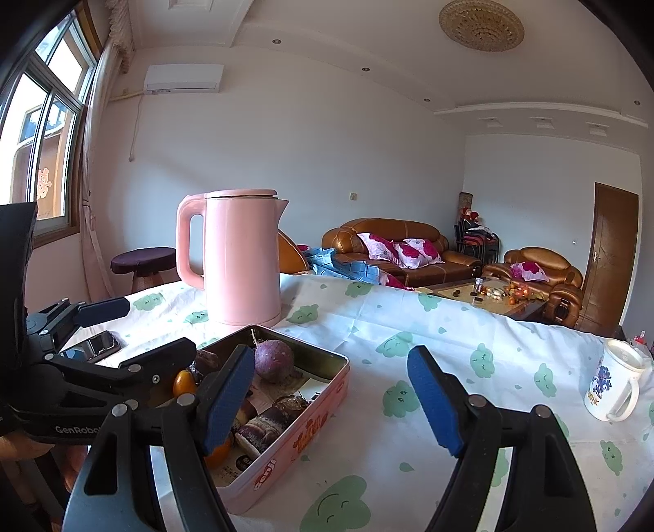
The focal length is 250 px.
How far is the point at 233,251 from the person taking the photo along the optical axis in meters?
0.362

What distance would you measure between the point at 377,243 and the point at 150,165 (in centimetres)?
241.5

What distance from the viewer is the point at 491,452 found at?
51 millimetres

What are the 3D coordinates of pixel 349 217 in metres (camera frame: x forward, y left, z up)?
(2.997, -0.239, 0.786)

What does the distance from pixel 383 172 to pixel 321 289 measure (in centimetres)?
307.1

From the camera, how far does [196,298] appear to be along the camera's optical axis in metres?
0.472

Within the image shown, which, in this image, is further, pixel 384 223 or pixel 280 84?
pixel 384 223

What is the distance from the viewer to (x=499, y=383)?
10.89 inches

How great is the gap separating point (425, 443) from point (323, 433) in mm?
102

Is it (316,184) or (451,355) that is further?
(316,184)

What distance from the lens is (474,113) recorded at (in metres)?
2.776

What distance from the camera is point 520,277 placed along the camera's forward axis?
2.538m

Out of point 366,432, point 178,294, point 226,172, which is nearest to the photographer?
point 366,432

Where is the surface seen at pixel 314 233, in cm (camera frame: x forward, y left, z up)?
(282.6, 17.8, 55.1)

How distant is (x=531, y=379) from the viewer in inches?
10.74

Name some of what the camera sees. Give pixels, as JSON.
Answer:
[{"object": "white mug", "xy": [611, 383]}]

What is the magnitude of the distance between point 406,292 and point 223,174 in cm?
231.9

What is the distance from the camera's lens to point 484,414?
0.224ft
